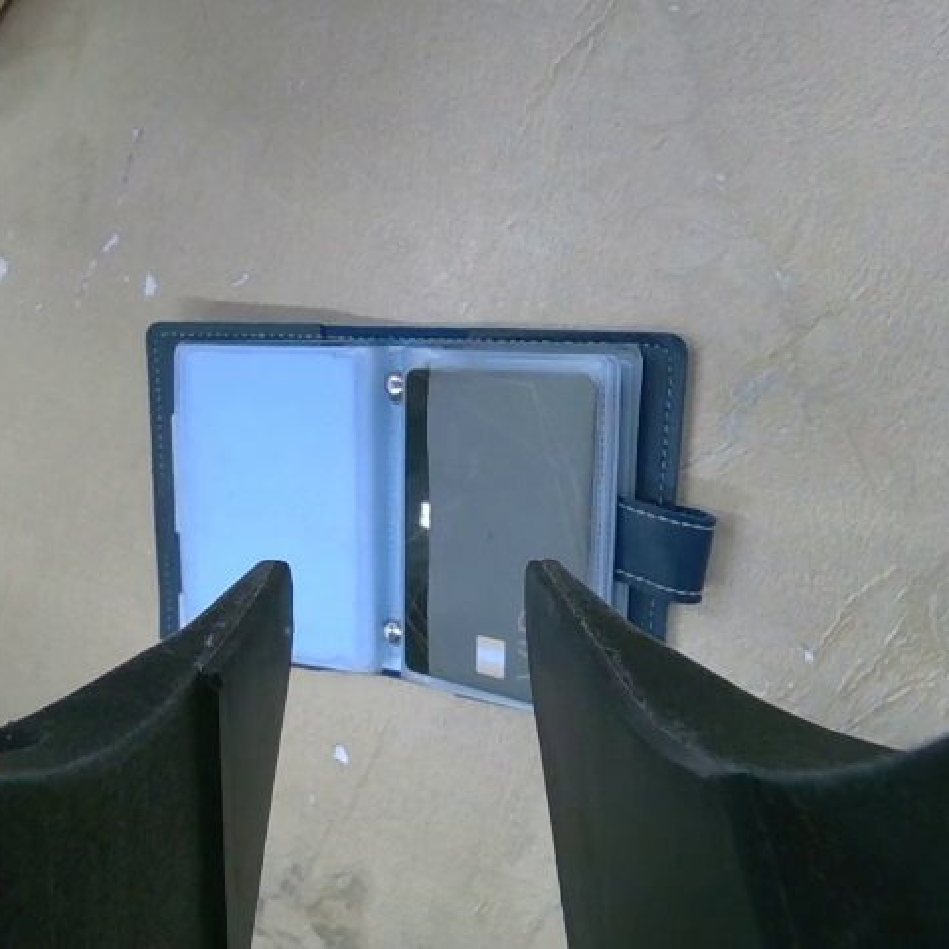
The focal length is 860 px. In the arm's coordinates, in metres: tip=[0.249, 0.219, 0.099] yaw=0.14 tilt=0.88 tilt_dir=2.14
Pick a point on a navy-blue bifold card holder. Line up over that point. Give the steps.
Navy-blue bifold card holder: at (408, 459)
Spot straight below the gripper: (540, 520)
Error right in the picture ≈ -0.038 m
Error up in the picture ≈ 0.014 m
Picture right, in the arm's axes = (cos(yaw), sin(yaw)) = (cos(0.14), sin(0.14)) = (0.990, 0.140)
Picture up, in the arm's axes = (-sin(yaw), cos(yaw)) = (-0.140, 0.990)
Move = error right × picture right + error up × picture up = -0.038 × (0.990, 0.140) + 0.014 × (-0.140, 0.990) = (-0.040, 0.009) m
Target = tip + move = (0.249, 0.219) + (-0.040, 0.009) = (0.209, 0.228) m
Distance to move = √((-0.040)² + 0.009²) = 0.041 m
Lined up already (within 0.02 m)? 0.041 ≥ 0.02, so no
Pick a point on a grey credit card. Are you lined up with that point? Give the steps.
Grey credit card: at (513, 420)
Spot straight below the gripper: (540, 520)
Error right in the picture ≈ -0.008 m
Error up in the picture ≈ 0.025 m
Picture right, in the arm's axes = (cos(yaw), sin(yaw)) = (cos(0.14), sin(0.14)) = (0.990, 0.140)
Picture up, in the arm's axes = (-sin(yaw), cos(yaw)) = (-0.140, 0.990)
Move = error right × picture right + error up × picture up = -0.008 × (0.990, 0.140) + 0.025 × (-0.140, 0.990) = (-0.011, 0.024) m
Target = tip + move = (0.249, 0.219) + (-0.011, 0.024) = (0.238, 0.243) m
Distance to move = √((-0.011)² + 0.024²) = 0.026 m
Lined up (within 0.02 m)? 0.026 ≥ 0.02, so no
